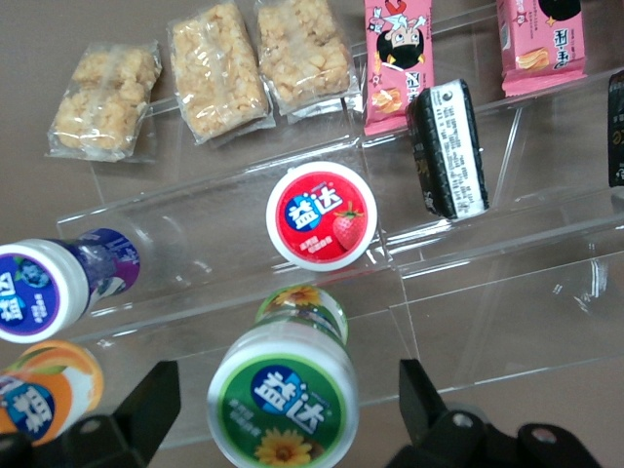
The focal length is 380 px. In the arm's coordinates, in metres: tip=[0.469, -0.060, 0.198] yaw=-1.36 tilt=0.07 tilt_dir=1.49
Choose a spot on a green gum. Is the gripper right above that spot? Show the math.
Green gum: pixel (282, 396)
Going straight down, the gripper lands at: (292, 363)
Gap right in the picture ≈ 0.000 m
Gap up in the picture ≈ 0.000 m
Picture right, in the arm's axes = (cos(yaw), sin(yaw)) = (cos(-1.36), sin(-1.36)) = (0.209, -0.978)
Picture up, in the arm's axes = (-sin(yaw), cos(yaw)) = (0.978, 0.209)
Move = gap right × picture right + gap up × picture up = 0.000 × (0.209, -0.978) + 0.000 × (0.978, 0.209) = (0.000, 0.000) m
Goal = tip + move = (0.469, -0.060) + (0.000, 0.000) = (0.469, -0.060) m
Length of the move = √(0.000² + 0.000²) = 0.000 m
Lined up (within 0.02 m)? 0.000 < 0.02, so yes
